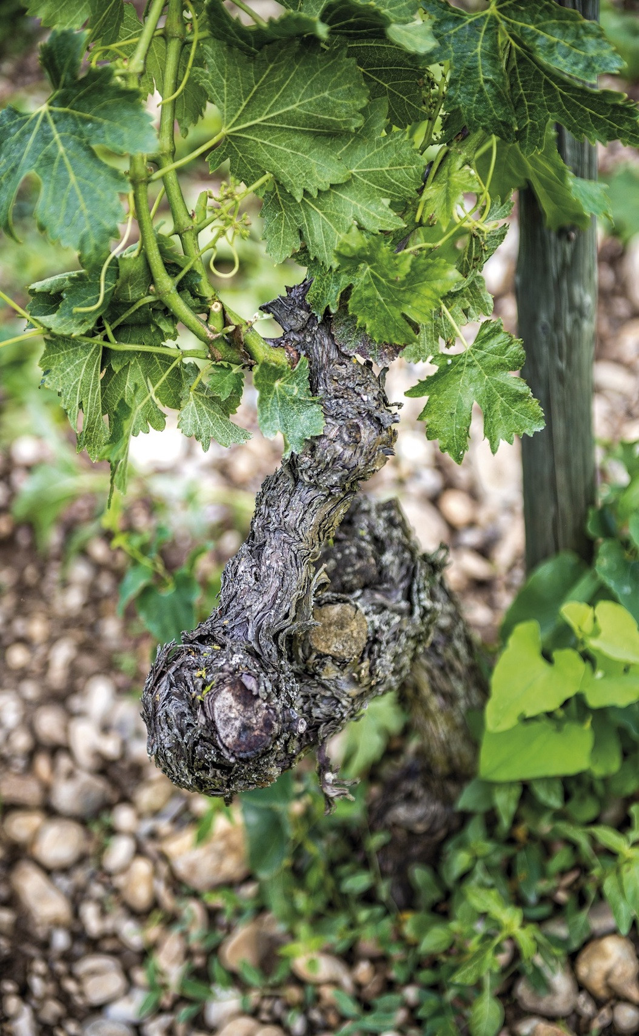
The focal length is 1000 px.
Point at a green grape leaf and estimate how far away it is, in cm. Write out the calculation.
Position in the image: (283, 111)
Opposite edges: (202, 46), (347, 171)
Size in pixels = √((347 − 202)² + (171 − 46)²) = 191 px
True size ≈ 10.9 cm
Depth = focal length × true size / size in pixels = 1000 × 10.9 / 191 = 57.1 cm
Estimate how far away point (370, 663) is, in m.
0.734
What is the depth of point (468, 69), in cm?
56.7
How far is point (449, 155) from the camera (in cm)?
61.7
